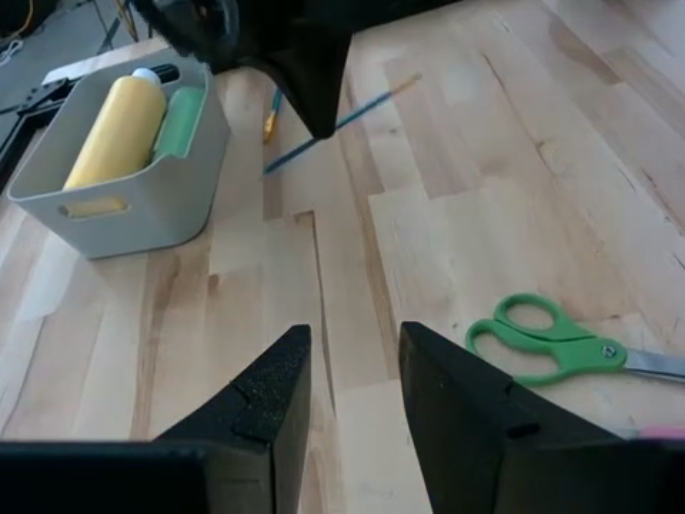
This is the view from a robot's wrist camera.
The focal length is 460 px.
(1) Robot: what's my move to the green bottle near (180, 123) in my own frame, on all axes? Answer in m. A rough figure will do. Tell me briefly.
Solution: Roughly 0.13m to the left, 0.03m up and 0.33m forward.
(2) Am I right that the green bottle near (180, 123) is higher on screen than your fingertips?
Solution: Yes.
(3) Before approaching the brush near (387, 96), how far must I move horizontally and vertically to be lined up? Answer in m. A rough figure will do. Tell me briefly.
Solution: Move the gripper 0.06m to the right and 0.05m up.
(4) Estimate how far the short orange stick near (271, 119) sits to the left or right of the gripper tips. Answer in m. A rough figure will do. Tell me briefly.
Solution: Roughly 0.05m to the left for the short orange stick near (271, 119).
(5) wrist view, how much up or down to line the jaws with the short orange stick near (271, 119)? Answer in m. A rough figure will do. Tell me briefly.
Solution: Go 0.03m up.
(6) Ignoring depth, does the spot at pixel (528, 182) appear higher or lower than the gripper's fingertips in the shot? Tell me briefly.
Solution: In the shot, the spot at pixel (528, 182) appears higher than the gripper's fingertips.
